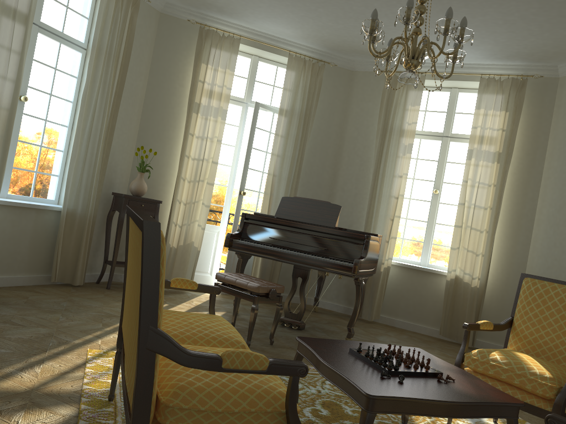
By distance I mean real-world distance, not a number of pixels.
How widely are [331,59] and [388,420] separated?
524cm

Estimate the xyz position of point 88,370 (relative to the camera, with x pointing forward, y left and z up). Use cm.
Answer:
(309, 122, -100)

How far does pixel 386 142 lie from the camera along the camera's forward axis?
6.75 meters

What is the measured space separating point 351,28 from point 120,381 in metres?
4.79

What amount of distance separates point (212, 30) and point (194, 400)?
18.3ft

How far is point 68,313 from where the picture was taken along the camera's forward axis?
14.2 ft

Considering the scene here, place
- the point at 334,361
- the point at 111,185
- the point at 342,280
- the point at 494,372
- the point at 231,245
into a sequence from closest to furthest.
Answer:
the point at 334,361
the point at 494,372
the point at 231,245
the point at 111,185
the point at 342,280

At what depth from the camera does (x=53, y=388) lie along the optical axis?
2.75 meters

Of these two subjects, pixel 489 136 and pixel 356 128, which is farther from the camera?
pixel 356 128

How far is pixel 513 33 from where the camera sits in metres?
5.35

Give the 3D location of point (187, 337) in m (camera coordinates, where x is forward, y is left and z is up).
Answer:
(2.24, 0.44, -0.57)

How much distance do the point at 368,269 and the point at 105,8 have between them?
13.0 ft

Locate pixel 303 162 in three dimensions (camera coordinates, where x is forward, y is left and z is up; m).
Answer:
(6.78, -0.28, 0.69)

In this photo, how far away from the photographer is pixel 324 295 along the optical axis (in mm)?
7081

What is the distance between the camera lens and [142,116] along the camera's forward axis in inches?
246

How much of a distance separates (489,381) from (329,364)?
3.97 feet

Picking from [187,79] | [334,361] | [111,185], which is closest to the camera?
[334,361]

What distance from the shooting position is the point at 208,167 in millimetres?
6464

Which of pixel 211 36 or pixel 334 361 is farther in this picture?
pixel 211 36

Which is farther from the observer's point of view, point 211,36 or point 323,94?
point 323,94

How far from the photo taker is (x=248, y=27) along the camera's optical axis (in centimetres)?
655

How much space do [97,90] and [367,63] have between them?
3746 millimetres

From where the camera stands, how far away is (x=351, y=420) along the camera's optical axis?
3.05 metres
